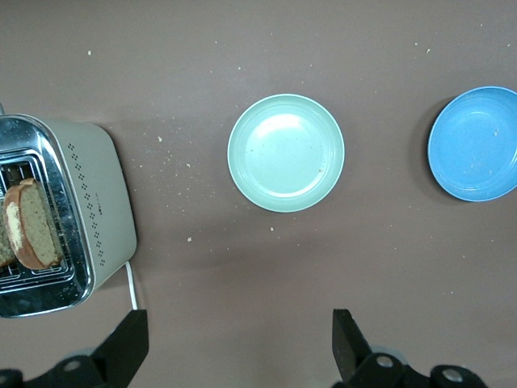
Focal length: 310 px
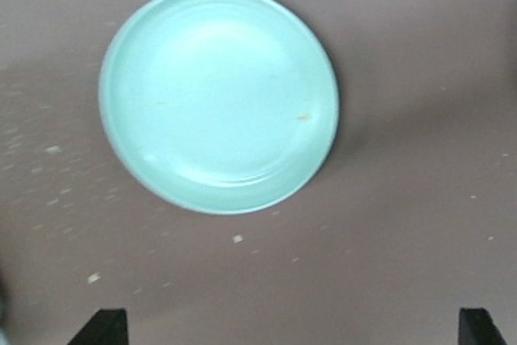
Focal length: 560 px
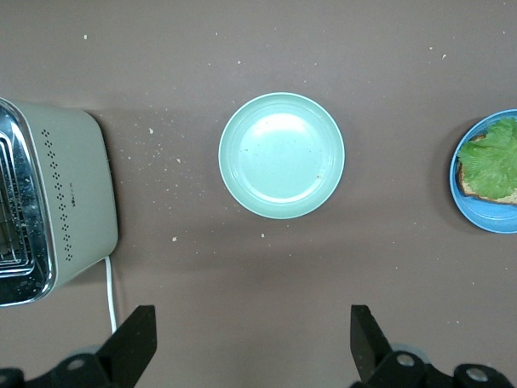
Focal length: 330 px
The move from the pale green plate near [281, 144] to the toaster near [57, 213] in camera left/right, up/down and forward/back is 27.3cm left, 10.0cm down and 13.4cm back.
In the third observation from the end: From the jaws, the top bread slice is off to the left as seen in the photo.
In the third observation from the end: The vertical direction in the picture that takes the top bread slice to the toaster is up.
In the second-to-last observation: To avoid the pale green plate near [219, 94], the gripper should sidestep right.
